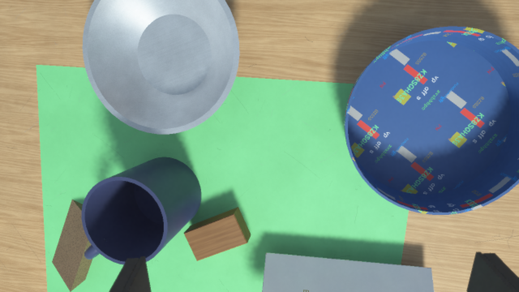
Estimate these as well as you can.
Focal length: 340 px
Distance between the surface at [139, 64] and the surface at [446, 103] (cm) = 28.6
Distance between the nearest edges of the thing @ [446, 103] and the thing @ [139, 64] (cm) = 9.5
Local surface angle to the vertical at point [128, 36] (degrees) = 44
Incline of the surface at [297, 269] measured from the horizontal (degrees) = 38
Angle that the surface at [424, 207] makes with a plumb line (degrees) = 3
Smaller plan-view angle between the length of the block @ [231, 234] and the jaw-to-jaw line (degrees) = 23
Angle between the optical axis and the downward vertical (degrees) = 13
